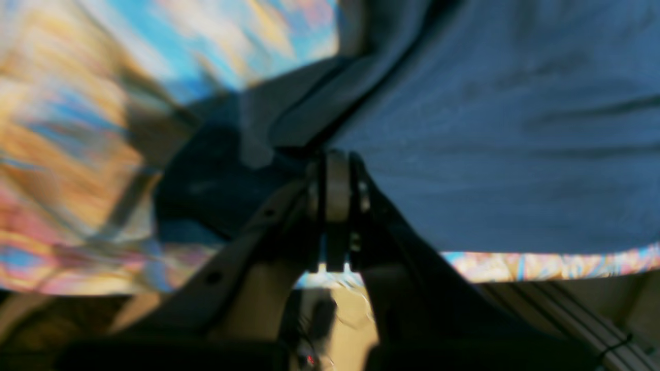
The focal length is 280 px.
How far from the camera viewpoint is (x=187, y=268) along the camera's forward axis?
0.508 ft

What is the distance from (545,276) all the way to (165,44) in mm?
294

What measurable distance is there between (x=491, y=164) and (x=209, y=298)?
16.4 centimetres

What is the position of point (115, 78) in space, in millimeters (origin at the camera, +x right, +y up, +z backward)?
(-90, 45, -113)

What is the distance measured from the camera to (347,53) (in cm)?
12.5

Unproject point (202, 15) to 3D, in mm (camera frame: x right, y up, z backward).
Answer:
(-52, 69, -110)

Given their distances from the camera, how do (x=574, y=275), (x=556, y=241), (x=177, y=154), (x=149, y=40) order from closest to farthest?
(x=149, y=40) → (x=177, y=154) → (x=556, y=241) → (x=574, y=275)

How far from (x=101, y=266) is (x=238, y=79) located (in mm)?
122

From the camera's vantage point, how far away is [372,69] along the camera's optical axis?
0.123 m

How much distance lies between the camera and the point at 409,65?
12.5cm

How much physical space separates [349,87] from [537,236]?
170mm

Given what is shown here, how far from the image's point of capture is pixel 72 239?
13.7cm

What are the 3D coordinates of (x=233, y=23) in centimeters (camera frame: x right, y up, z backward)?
(-4.1, 6.7, -11.3)

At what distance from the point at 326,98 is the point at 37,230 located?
152mm

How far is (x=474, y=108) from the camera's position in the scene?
0.146 meters

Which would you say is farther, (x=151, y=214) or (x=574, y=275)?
(x=574, y=275)

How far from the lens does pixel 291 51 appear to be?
4.81 inches

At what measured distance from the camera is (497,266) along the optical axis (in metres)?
0.203

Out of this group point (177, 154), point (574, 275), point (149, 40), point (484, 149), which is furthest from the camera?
point (574, 275)

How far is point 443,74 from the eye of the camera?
0.433 ft

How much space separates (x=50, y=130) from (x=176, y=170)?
1.98 inches

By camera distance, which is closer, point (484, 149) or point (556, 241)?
point (484, 149)

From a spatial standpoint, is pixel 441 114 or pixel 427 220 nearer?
pixel 441 114
